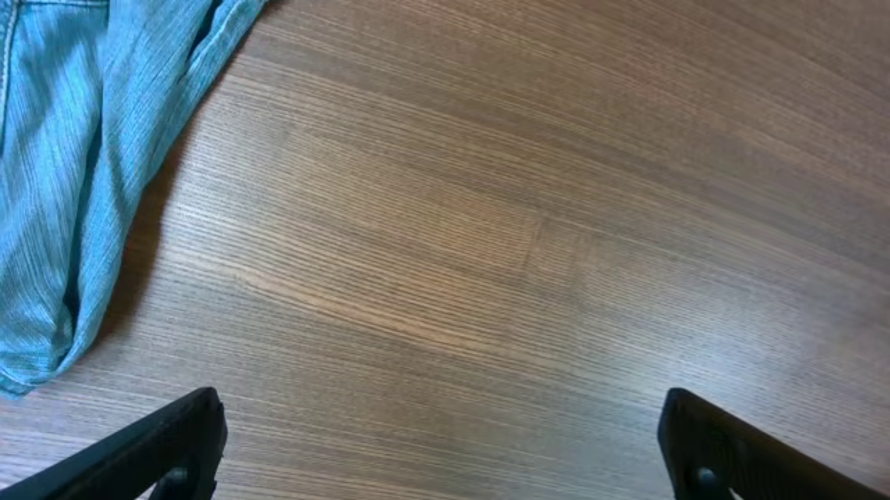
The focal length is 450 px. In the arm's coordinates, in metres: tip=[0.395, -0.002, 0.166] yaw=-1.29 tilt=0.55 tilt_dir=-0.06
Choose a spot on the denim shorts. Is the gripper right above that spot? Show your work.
Denim shorts: pixel (84, 153)
Going straight down, the gripper lands at: (383, 323)
Gap right in the image ≈ -0.152 m
Gap up in the image ≈ 0.087 m
Image right, in the arm's axes = (cos(yaw), sin(yaw)) = (cos(-1.29), sin(-1.29)) = (0.277, -0.961)
Image up, in the arm's axes = (-sin(yaw), cos(yaw)) = (0.961, 0.277)
Move = gap right * image right + gap up * image up = -0.152 * (0.277, -0.961) + 0.087 * (0.961, 0.277) = (0.042, 0.170) m
Target = tip + move = (0.395, -0.002) + (0.042, 0.170) = (0.437, 0.168) m
Length of the move = sqrt(0.042^2 + 0.170^2) = 0.175 m
Lined up (within 0.02 m)? 0.175 >= 0.02, so no
